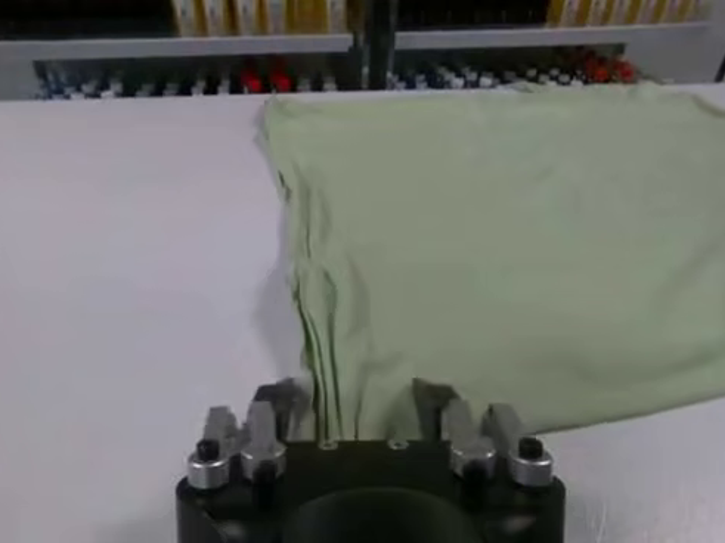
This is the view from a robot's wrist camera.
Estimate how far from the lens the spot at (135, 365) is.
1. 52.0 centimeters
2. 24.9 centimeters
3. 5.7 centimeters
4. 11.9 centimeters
2
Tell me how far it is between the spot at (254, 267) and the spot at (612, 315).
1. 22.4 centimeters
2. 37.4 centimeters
1
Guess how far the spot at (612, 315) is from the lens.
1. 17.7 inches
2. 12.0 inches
2
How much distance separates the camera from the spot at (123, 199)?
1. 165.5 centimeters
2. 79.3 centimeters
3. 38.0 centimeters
3
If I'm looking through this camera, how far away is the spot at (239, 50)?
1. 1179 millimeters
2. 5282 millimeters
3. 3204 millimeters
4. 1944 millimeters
1
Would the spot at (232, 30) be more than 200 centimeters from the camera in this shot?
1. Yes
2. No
2
